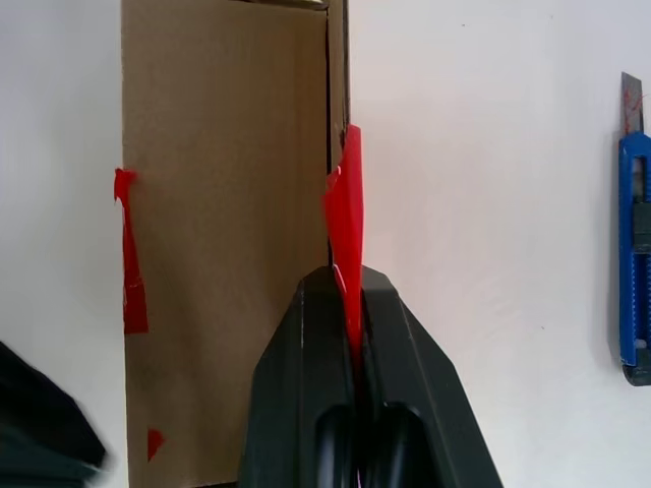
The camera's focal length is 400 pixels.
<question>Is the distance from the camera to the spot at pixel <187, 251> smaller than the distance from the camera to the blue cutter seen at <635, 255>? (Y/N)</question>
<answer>Y</answer>
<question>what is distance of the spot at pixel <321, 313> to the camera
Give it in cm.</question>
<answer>6.7</answer>
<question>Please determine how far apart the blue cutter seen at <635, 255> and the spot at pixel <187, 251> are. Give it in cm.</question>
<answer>20.8</answer>
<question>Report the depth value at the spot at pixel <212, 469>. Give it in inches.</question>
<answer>3.8</answer>
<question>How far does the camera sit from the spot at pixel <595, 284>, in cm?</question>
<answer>19.8</answer>
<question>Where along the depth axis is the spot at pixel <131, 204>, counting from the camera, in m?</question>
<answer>0.102</answer>
